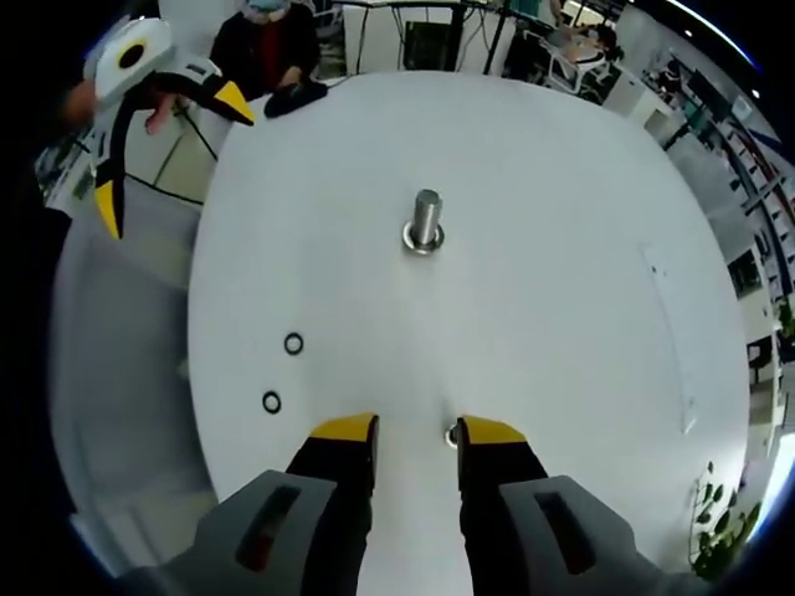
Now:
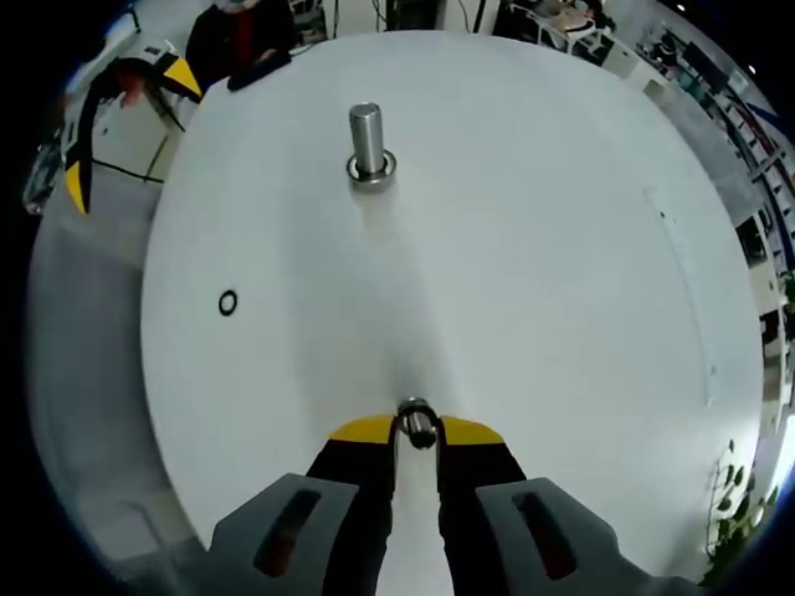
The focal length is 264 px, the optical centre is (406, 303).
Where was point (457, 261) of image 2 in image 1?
[486, 320]
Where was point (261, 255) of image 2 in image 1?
[323, 303]
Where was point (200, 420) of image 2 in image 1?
[260, 442]
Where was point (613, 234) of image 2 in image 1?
[607, 291]
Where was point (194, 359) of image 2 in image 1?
[255, 389]
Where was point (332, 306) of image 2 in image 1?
[390, 353]
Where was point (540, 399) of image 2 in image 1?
[541, 424]
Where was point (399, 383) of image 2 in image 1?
[441, 413]
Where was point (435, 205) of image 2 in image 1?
[470, 271]
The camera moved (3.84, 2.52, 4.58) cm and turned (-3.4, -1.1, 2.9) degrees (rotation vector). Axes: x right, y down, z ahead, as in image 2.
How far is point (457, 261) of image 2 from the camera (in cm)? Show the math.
Same point in image 1: (486, 320)
Lens distortion: small
Without the rotation = (486, 320) rotated by (3.4, 1.1, -2.9) degrees = (492, 300)
Disparity in y = 300 - 261 = 39 px
Pixels from centre = 300 - 303 = -3 px
Depth = (focal length × move down - pixels from centre × move ahead) / disparity = (264 × 2.52 - (-3) × 4.58) / 39 = (665.28 - (-13.74)) / 39 = 679.02 / 39 = 17.4 cm
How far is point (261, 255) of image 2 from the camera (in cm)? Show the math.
Same point in image 1: (323, 303)
Lens distortion: too large to triangulate
Depth ≈ 16.6 cm
